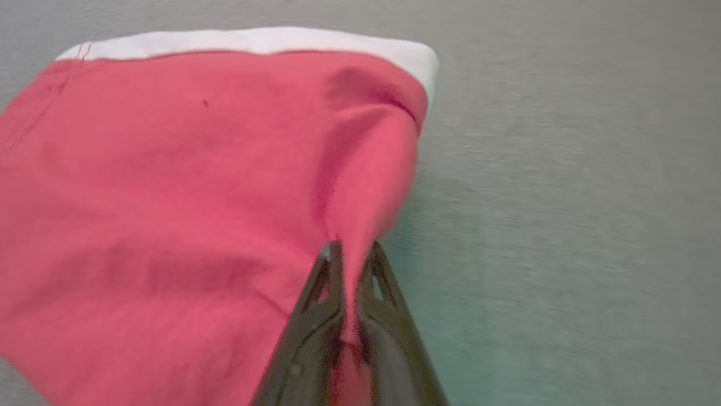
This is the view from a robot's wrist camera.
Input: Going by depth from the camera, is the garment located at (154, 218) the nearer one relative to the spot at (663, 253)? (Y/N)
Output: Y
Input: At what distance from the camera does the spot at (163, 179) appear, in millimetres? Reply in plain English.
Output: The image puts the spot at (163, 179) at a depth of 169 mm.
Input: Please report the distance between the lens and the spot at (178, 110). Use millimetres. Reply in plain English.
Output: In camera coordinates, the spot at (178, 110) has a depth of 185 mm.
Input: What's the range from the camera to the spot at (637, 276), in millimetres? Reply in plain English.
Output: The depth of the spot at (637, 276) is 187 mm.
